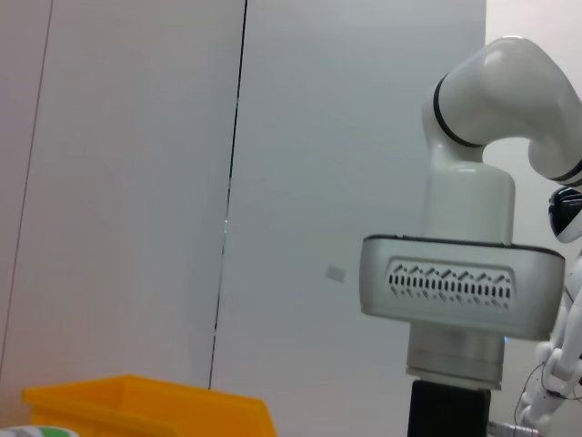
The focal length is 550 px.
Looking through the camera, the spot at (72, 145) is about 63.5 cm away.
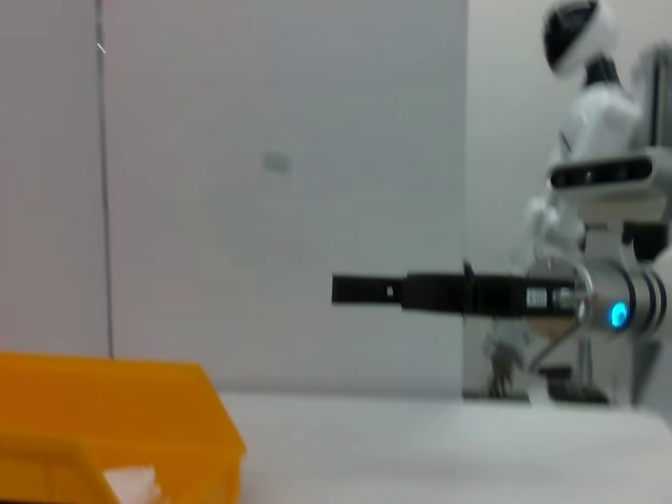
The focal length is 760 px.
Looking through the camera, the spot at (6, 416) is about 58.5 cm away.
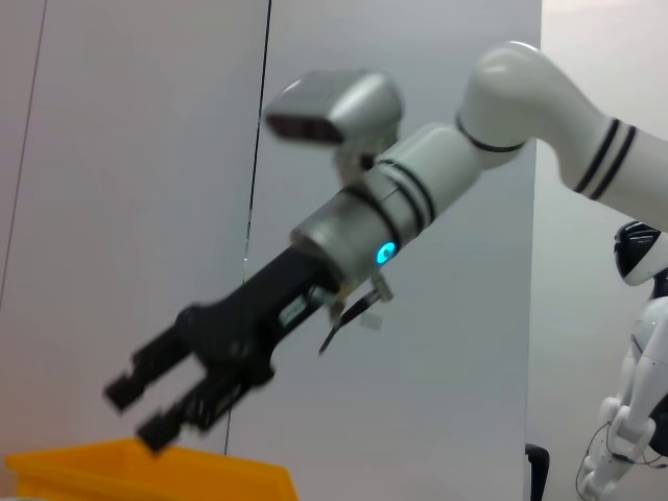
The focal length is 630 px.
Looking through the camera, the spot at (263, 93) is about 96.6 cm away.
